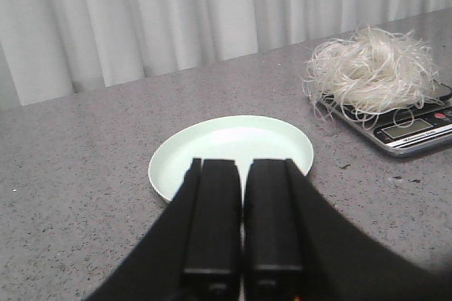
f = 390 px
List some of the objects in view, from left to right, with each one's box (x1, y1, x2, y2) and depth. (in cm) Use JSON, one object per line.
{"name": "white plate", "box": [149, 115, 314, 201], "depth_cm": 49.5}
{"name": "pile of white noodles", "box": [304, 27, 439, 124], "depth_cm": 45.9}

